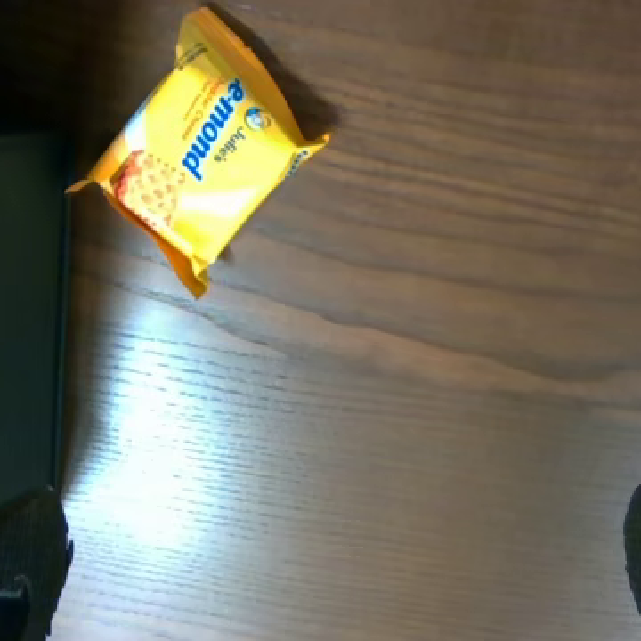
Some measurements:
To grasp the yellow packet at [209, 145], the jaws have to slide left.
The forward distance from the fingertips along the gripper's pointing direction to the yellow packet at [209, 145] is 5 inches.
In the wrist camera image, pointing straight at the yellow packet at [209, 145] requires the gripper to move up.
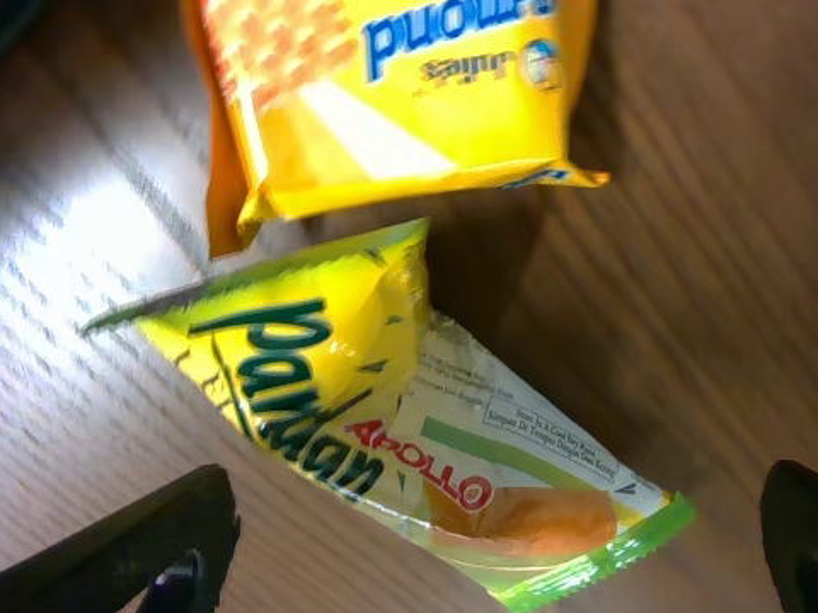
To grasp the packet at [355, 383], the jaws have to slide left.
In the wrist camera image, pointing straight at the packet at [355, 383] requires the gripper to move up.
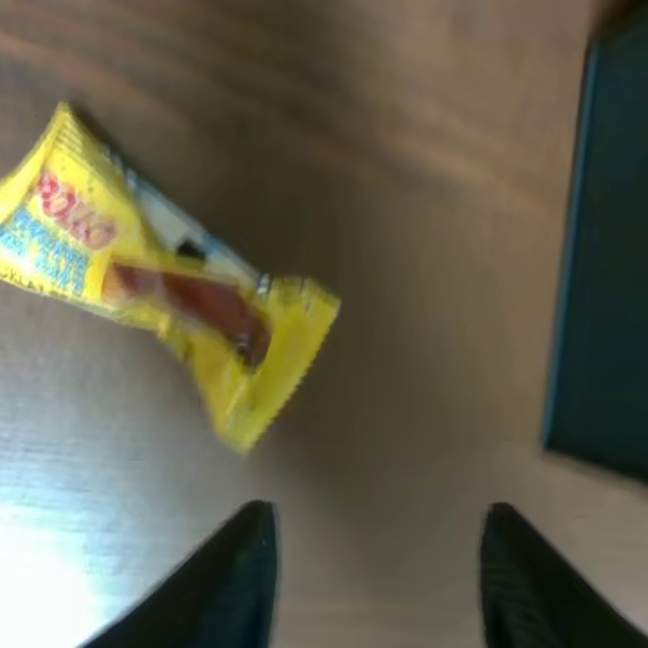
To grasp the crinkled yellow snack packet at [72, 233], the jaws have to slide left.
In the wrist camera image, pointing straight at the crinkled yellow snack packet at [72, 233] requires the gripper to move up.
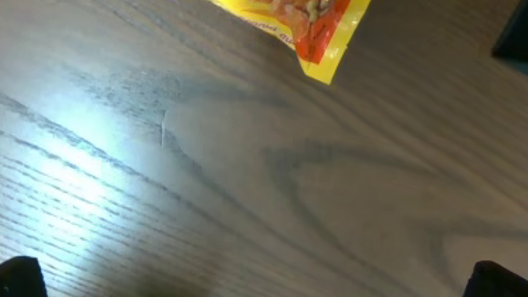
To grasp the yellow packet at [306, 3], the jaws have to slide right.
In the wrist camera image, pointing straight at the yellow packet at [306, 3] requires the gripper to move up.
